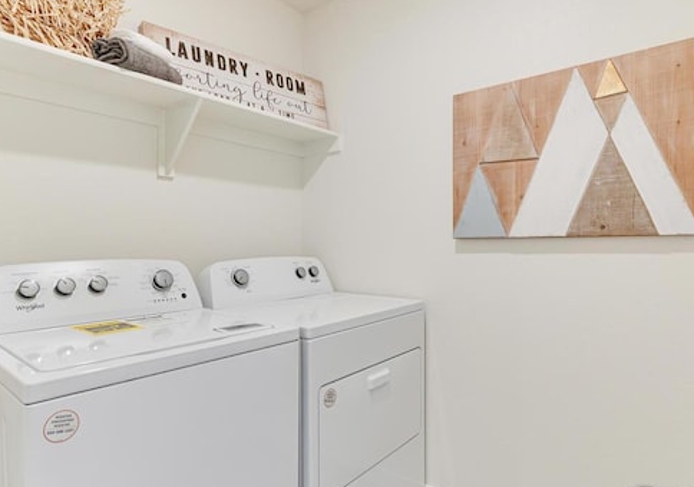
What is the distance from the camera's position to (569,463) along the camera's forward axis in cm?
139

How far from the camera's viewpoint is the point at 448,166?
5.48 feet

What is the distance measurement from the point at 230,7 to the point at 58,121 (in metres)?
0.92

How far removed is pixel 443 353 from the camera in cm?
167

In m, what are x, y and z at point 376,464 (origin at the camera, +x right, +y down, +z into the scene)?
(0.10, 0.76, 1.43)

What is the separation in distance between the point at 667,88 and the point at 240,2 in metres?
1.68

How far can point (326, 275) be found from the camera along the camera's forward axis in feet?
6.50

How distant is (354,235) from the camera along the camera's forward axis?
6.40 ft

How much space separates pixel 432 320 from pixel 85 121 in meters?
1.46

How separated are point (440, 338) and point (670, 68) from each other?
3.68 ft

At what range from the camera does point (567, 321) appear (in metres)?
1.41

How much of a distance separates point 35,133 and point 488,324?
165 cm

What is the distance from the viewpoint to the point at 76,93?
1.39 metres

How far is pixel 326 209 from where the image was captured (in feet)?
6.80

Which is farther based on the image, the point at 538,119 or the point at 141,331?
the point at 538,119

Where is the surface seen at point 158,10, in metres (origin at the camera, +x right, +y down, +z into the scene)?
(-0.72, -0.89, 1.63)

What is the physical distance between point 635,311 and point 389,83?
4.15ft

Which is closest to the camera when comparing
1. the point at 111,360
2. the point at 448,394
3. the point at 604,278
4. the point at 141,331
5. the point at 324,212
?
the point at 111,360

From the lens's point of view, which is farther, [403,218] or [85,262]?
[403,218]

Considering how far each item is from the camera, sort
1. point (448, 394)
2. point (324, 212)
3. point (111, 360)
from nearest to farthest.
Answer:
1. point (111, 360)
2. point (448, 394)
3. point (324, 212)

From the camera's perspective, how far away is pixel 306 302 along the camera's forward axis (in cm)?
168

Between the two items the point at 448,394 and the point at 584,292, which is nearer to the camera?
the point at 584,292

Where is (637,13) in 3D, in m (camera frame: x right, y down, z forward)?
(0.87, -0.68, 1.30)
